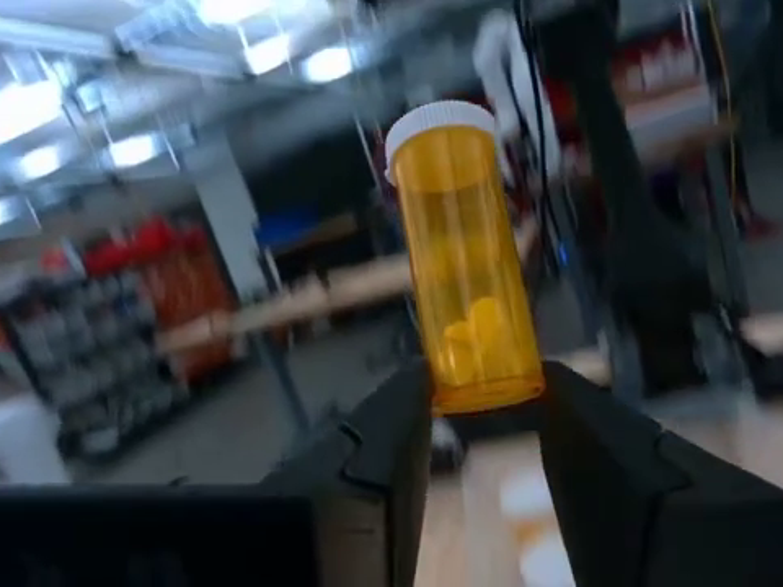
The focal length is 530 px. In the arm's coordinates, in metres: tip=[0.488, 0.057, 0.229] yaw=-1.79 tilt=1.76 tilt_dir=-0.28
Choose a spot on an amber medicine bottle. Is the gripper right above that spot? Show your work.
Amber medicine bottle: pixel (462, 263)
Spot straight below the gripper: (494, 389)
Gap right in the image ~ 0.000 m
Gap up in the image ~ -0.001 m
Image right, in the arm's axes = (cos(yaw), sin(yaw)) = (cos(-1.79), sin(-1.79)) = (-0.217, -0.976)
Image up, in the arm's axes = (-sin(yaw), cos(yaw)) = (0.976, -0.217)
Move = gap right * image right + gap up * image up = 0.000 * (-0.217, -0.976) + (-0.001) * (0.976, -0.217) = (-0.001, 0.000) m
New position = tip + move = (0.488, 0.057) + (-0.001, 0.000) = (0.487, 0.057) m
Distance to move = sqrt((-0.001)**2 + 0.000**2) = 0.001 m
Lined up (within 0.02 m)? 0.001 < 0.02, so yes
